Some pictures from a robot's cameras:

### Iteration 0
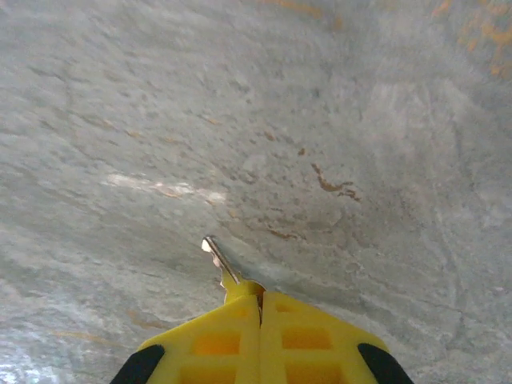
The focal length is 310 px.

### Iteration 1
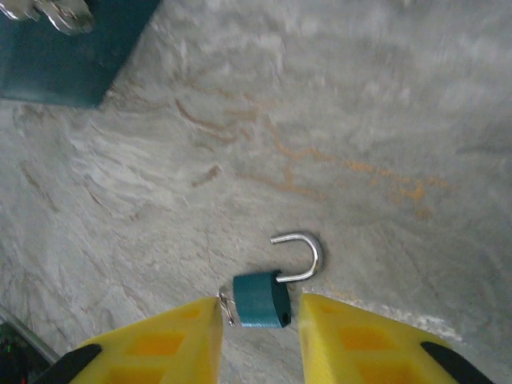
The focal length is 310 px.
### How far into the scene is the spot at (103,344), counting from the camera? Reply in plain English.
6.4 centimetres from the camera.

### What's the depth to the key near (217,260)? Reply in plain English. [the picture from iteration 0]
That's 10.0 centimetres.

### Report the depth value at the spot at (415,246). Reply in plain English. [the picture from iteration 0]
It's 8.8 centimetres away.

